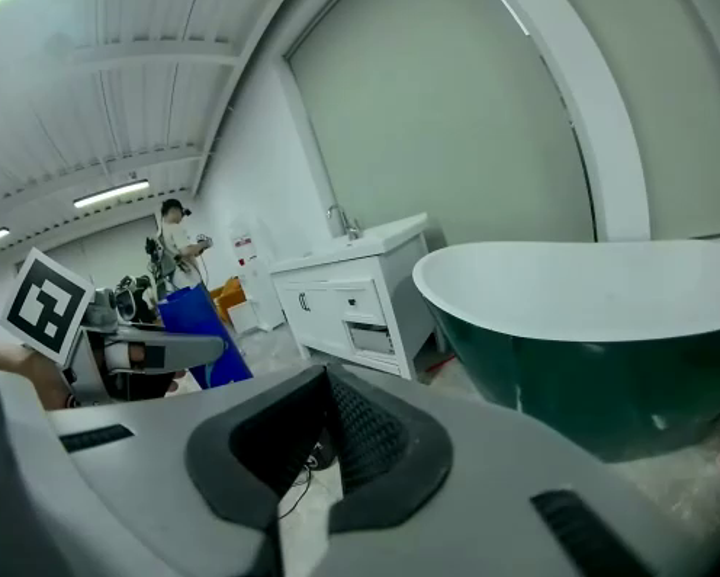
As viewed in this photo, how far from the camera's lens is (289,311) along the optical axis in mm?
1511

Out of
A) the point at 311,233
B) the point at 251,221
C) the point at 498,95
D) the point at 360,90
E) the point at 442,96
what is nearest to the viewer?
the point at 498,95

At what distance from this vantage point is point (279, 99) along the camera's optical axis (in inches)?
52.13

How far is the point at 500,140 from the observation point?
0.85 meters

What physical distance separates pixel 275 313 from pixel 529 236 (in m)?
2.46

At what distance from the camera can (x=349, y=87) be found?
1.13m

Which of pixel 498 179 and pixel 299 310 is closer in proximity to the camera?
pixel 498 179

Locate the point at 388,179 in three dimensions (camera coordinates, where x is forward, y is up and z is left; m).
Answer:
(1.310, 0.694, -0.198)

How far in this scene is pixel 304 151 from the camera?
1.44 metres

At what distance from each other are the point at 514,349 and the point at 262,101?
7.892 feet

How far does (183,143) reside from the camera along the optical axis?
7.057ft

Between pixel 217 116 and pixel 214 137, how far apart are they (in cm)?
47.3

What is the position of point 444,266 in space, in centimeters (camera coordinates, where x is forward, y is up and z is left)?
(85.5, 8.0, -33.7)

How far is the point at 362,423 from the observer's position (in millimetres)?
83

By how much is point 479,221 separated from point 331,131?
121.4 cm

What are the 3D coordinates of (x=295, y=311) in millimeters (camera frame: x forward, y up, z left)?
(1456, -165, 435)

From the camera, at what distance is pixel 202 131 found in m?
2.13

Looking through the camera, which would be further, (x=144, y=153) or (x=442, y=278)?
(x=144, y=153)

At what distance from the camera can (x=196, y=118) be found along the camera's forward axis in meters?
1.82

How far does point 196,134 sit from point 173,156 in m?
0.50

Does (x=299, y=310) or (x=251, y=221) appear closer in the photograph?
(x=299, y=310)

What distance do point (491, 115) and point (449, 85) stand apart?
27.9 centimetres

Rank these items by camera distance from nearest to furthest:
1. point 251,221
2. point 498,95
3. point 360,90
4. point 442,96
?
point 498,95 → point 442,96 → point 360,90 → point 251,221
